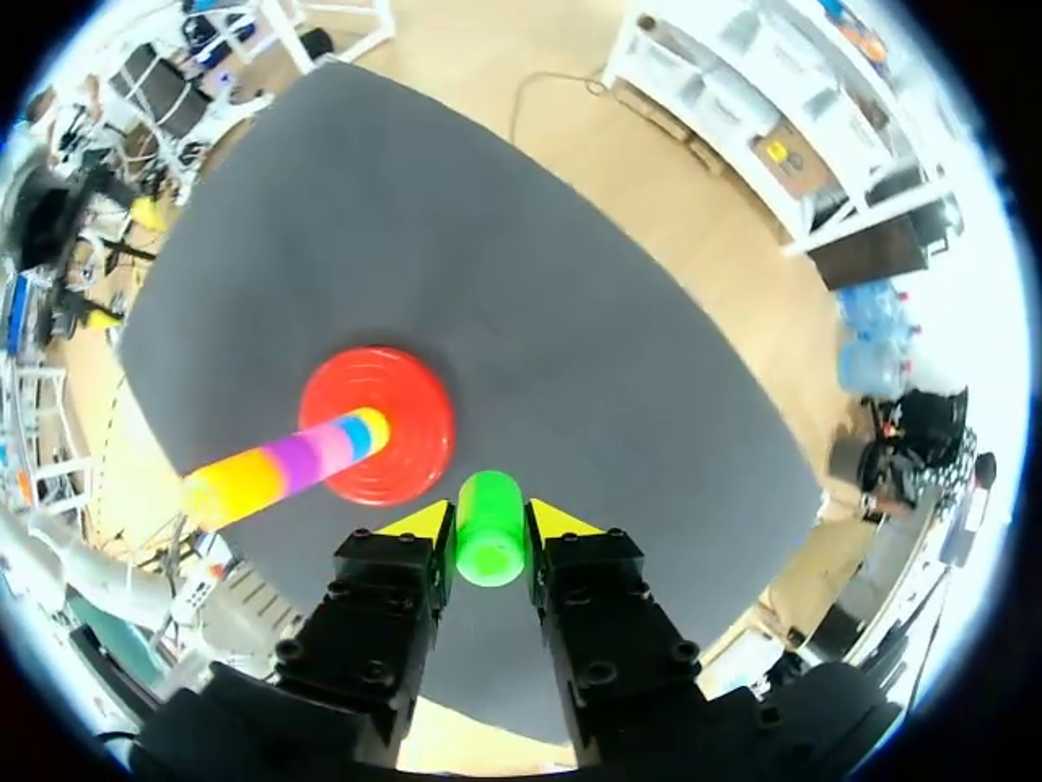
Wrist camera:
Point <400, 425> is 2.3 cm above the table.
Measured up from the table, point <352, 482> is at 2.3 cm.
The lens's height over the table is 35.7 cm.
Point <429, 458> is 2.1 cm above the table.
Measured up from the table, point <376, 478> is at 2.3 cm.
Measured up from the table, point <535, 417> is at 0.0 cm.
